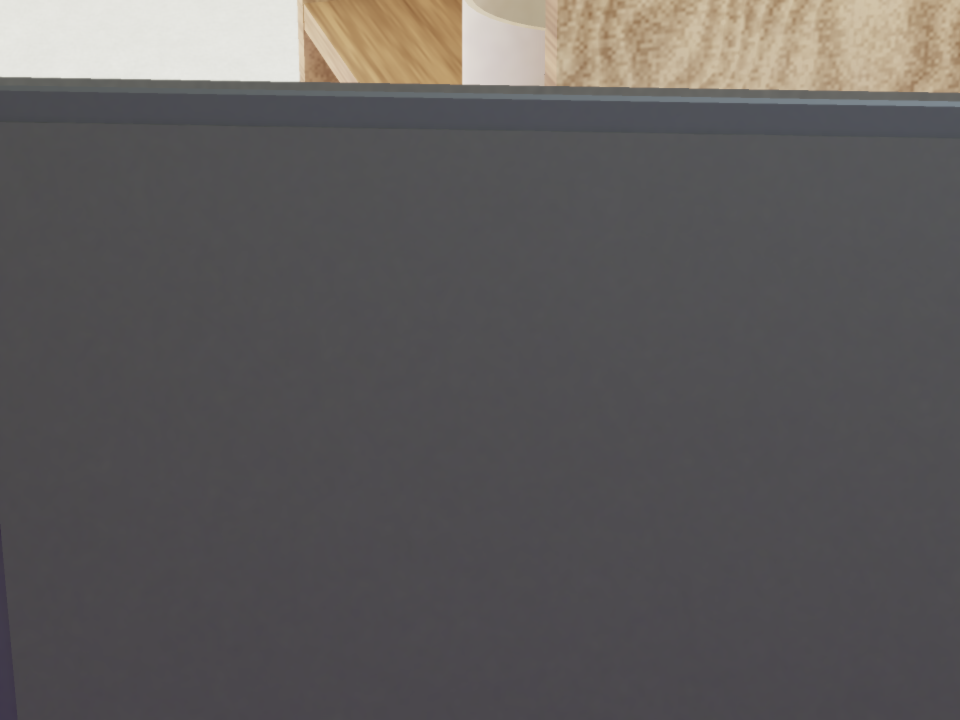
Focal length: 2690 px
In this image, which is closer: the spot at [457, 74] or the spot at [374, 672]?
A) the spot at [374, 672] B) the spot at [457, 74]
A

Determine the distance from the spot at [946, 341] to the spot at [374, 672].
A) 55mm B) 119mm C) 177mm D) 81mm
C

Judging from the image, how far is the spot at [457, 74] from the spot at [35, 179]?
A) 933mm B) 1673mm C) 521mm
C

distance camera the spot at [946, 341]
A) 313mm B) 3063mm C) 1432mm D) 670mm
D

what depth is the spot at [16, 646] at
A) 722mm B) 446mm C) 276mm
A

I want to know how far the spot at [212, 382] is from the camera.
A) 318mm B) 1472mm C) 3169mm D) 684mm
D

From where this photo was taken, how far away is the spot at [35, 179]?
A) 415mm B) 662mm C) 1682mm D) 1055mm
B

